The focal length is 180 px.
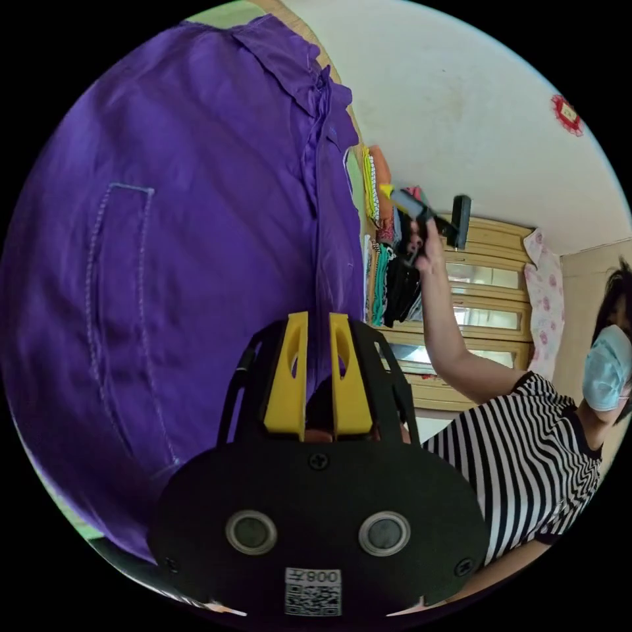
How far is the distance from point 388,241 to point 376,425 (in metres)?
1.150

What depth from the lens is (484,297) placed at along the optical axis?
3.887ft

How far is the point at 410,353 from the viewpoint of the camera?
153.0 centimetres

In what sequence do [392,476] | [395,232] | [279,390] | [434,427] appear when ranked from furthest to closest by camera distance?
[434,427] > [395,232] > [279,390] > [392,476]

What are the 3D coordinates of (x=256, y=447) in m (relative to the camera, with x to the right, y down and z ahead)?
(-0.020, 0.040, 0.049)

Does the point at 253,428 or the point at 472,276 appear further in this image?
the point at 472,276

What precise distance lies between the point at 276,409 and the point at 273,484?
3.0 cm

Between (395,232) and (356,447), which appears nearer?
(356,447)

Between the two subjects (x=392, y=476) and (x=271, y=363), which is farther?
(x=271, y=363)

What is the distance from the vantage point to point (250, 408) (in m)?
0.067

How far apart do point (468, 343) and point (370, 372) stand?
1.810 metres

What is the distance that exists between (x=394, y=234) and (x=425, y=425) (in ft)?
5.574

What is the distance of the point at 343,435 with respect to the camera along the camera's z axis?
0.203ft

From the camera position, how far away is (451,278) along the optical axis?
4.253 ft

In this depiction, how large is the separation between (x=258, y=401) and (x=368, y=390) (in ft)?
0.154

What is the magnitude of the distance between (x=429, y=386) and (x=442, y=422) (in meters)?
0.411

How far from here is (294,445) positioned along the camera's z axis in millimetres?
51

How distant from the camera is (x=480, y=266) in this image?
3.700ft

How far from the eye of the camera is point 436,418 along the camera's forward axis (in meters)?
1.408

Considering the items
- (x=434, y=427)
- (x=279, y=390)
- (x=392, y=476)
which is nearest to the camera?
(x=392, y=476)

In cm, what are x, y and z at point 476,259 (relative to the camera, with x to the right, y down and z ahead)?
(127.7, -51.8, 112.5)

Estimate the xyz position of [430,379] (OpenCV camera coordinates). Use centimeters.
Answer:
(98.7, 50.4, 143.8)

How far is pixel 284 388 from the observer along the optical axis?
0.076 metres
